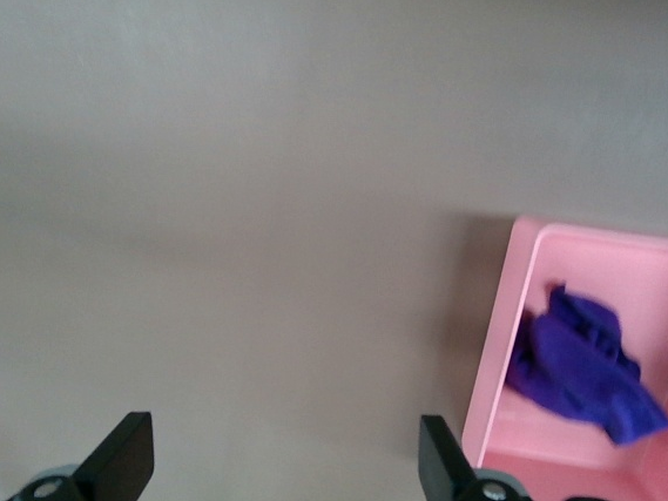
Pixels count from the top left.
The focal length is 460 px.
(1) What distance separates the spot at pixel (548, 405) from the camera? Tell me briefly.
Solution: It's roughly 49.8 centimeters from the lens.
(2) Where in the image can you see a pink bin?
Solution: (494, 353)
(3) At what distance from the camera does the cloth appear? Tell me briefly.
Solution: Looks like 48.3 centimeters.
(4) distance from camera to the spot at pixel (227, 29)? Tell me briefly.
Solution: The spot at pixel (227, 29) sits about 48.0 centimeters away.
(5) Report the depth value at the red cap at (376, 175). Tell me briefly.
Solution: I don't see a red cap.
